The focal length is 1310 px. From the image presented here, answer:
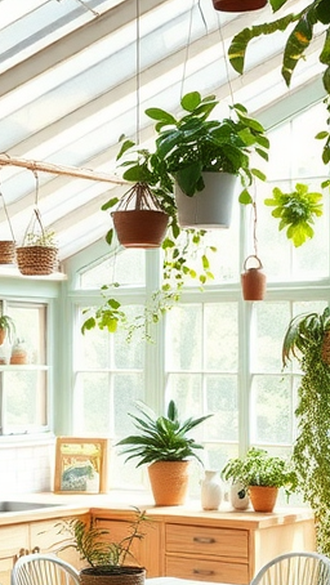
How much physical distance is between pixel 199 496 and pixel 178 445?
1.94ft

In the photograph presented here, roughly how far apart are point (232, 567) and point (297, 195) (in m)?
2.15

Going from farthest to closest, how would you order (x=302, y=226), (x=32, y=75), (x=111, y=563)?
(x=302, y=226) > (x=32, y=75) > (x=111, y=563)

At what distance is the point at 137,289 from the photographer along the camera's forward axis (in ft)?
28.4

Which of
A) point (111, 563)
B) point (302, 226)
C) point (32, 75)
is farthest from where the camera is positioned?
point (302, 226)

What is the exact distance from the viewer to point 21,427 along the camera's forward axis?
8482mm

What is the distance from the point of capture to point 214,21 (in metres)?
7.06

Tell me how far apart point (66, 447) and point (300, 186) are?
7.56 feet

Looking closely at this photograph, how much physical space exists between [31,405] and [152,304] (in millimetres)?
1043

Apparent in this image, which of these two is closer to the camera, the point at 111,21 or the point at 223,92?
the point at 111,21

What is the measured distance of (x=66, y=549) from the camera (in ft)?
24.7

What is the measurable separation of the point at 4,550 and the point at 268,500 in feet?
5.13

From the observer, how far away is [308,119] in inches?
323

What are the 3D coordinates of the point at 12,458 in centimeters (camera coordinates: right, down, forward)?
(-98, 106, 831)

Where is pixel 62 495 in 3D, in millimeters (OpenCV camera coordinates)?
(-655, 1297, 8302)

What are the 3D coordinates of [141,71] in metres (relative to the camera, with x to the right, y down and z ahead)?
(-0.13, -1.20, 7.33)

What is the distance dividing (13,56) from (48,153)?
131 cm

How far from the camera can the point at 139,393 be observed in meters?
8.61

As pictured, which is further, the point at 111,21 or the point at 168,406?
the point at 168,406

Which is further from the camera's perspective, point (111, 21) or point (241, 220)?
point (241, 220)

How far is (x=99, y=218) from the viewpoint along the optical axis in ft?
28.1

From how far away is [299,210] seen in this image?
7598 millimetres

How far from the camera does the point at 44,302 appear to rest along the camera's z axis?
8.81m
